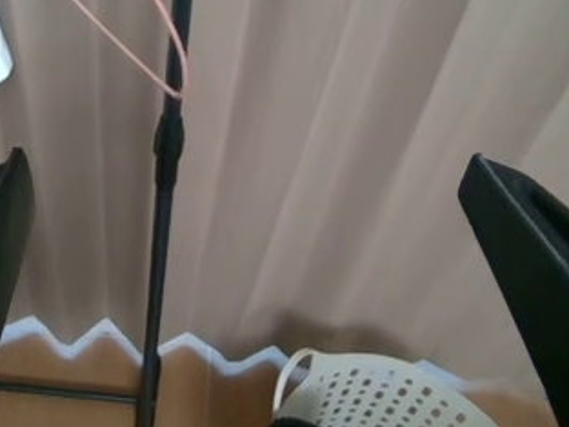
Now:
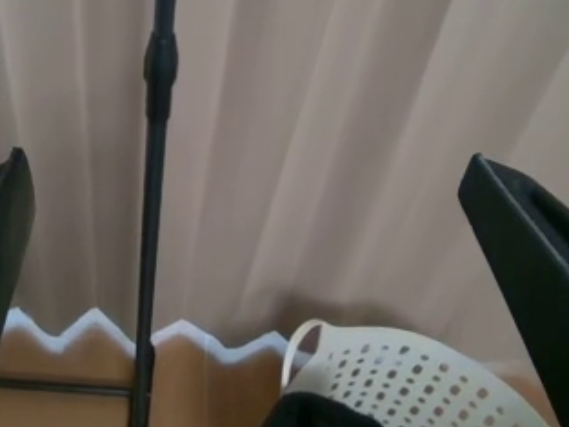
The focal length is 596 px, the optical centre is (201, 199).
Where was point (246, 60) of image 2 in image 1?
[248, 111]
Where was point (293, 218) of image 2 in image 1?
[291, 249]
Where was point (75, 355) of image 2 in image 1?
[86, 363]
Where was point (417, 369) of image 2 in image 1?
[402, 392]
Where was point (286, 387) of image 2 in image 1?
[278, 410]
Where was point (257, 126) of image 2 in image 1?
[258, 169]
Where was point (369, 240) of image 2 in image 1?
[362, 270]
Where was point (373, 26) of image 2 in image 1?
[367, 86]
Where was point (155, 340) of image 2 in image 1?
[161, 351]
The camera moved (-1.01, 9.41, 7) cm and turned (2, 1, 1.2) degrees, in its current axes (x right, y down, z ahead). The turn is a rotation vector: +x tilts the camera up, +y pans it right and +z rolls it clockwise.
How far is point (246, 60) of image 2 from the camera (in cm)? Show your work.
Same point in image 1: (248, 111)
Lens distortion: small
With the camera's turn undone = (248, 111) rotated by (-2, -1, -1.2) degrees = (236, 131)
Shift in y = 131 − 60 = 71 px
Pixels from centre = 131 − 199 = -68 px
Depth = (focal length × move down − pixels from centre × move ahead) ÷ shift = (596 × 9.41 − (-68) × 7) ÷ 71 = (5608.36 − (-476)) ÷ 71 = 6084.36 ÷ 71 = 85.7 cm
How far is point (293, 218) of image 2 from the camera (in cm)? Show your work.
Same point in image 1: (291, 249)
Lens distortion: small
With the camera's turn undone = (291, 249) rotated by (-2, -1, -1.2) degrees = (282, 268)
Shift in y = 268 − 218 = 50 px
Pixels from centre = 268 − 199 = 69 px
Depth = (focal length × move down − pixels from centre × move ahead) ÷ shift = (596 × 9.41 − 69 × 7) ÷ 50 = (5608.36 − 483) ÷ 50 = 5125.36 ÷ 50 = 102.5 cm
